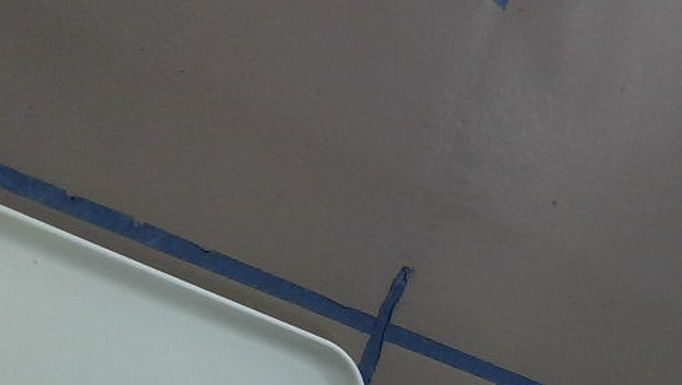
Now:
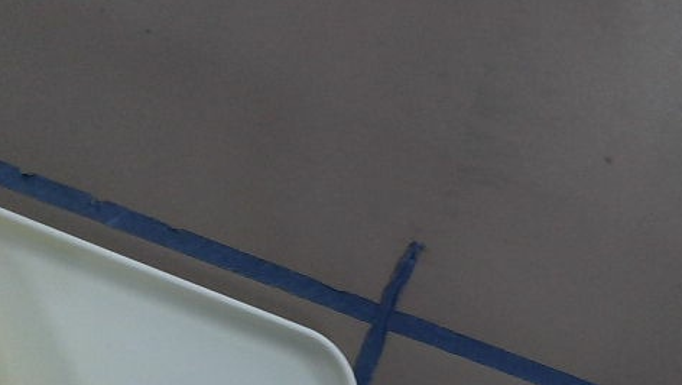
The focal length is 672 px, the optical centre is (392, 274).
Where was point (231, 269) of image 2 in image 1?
[255, 287]
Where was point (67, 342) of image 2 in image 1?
[111, 350]
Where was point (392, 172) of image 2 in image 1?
[389, 207]
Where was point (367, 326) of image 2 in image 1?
[367, 337]
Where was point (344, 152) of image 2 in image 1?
[350, 188]
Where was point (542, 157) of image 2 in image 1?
[506, 198]
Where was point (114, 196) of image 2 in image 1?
[153, 219]
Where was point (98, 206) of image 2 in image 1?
[139, 228]
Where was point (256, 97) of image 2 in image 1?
[277, 137]
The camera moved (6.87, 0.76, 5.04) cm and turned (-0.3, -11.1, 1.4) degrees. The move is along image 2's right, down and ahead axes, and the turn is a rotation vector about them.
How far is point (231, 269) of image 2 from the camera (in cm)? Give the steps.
Match in image 1: (255, 287)
Lens distortion: small
Corrected for the turn = (255, 287) rotated by (0.3, 11.1, -1.4) degrees = (387, 285)
Shift in x = 387 - 231 = 156 px
Pixels from centre = 387 - 392 = -5 px
Depth = (focal length · move right - pixels from centre · move ahead) / shift = (672 · 6.87 - (-5) · 5.04) / 156 = (4616.64 - (-25.2)) / 156 = 4641.84 / 156 = 29.8 cm
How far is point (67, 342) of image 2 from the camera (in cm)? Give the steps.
Match in image 1: (111, 350)
Lens distortion: small
Corrected for the turn = (111, 350) rotated by (0.3, 11.1, -1.4) degrees = (256, 347)
Shift in x = 256 - 67 = 189 px
Pixels from centre = 256 - 392 = -136 px
Depth = (focal length · move right - pixels from centre · move ahead) / shift = (672 · 6.87 - (-136) · 5.04) / 189 = (4616.64 - (-685.44)) / 189 = 5302.08 / 189 = 28.1 cm
